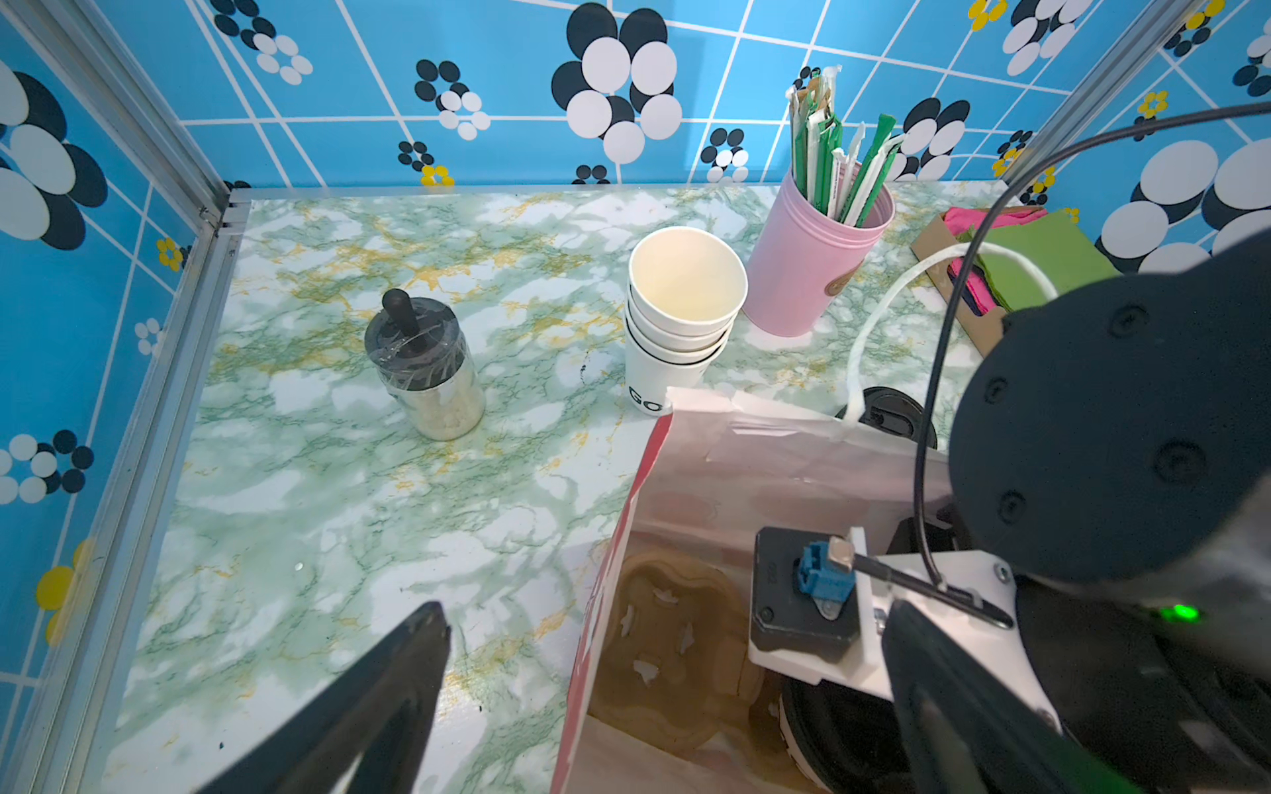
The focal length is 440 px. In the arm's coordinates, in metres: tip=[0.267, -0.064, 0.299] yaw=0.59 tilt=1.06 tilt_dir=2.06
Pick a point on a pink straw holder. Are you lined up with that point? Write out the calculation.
Pink straw holder: at (812, 269)
Going straight down, the gripper lands at: (591, 667)
Offset right in the picture ≈ 0.185 m
Offset up in the picture ≈ 0.303 m
Picture right, in the arm's axes = (cos(yaw), sin(yaw)) = (cos(0.59), sin(0.59)) = (0.831, 0.556)
Picture up, in the arm's axes = (-sin(yaw), cos(yaw)) = (-0.556, 0.831)
Move = offset right · picture right + offset up · picture up = 0.185 · (0.831, 0.556) + 0.303 · (-0.556, 0.831) = (-0.015, 0.355) m
New position = tip + move = (0.267, -0.064) + (-0.015, 0.355) = (0.252, 0.291) m
Length of the move = √((-0.015)² + 0.355²) = 0.355 m
Lined up (within 0.02 m)? 0.355 ≥ 0.02, so no
